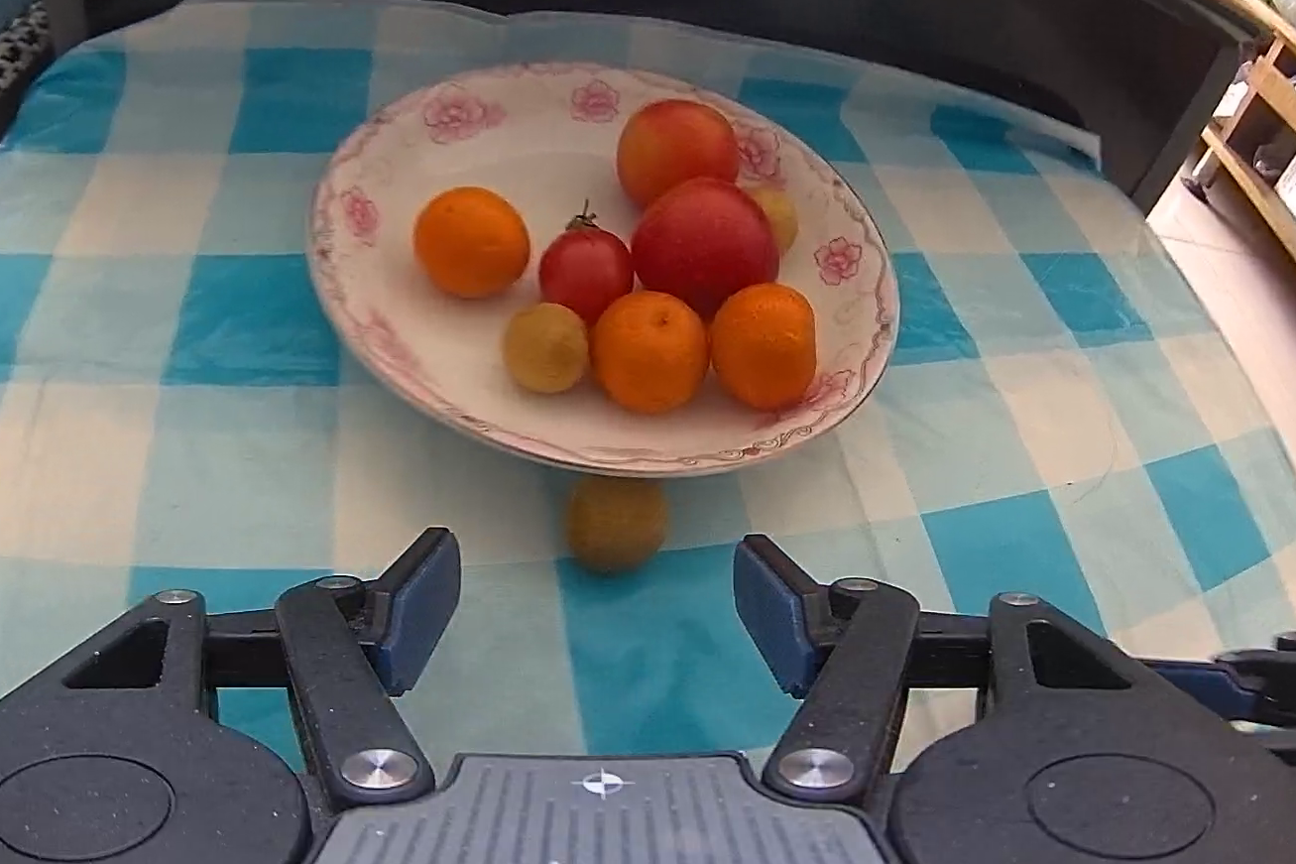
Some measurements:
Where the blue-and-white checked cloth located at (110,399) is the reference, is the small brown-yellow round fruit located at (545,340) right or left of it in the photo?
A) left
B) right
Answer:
B
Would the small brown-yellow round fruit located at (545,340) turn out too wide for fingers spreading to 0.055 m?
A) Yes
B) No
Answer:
B
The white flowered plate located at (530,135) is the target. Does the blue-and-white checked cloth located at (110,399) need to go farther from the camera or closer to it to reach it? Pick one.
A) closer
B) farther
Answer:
B
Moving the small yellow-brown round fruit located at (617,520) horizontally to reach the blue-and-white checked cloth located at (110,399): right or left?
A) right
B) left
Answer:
B
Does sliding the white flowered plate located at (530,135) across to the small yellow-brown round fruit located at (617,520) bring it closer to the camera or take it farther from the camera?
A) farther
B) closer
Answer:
B
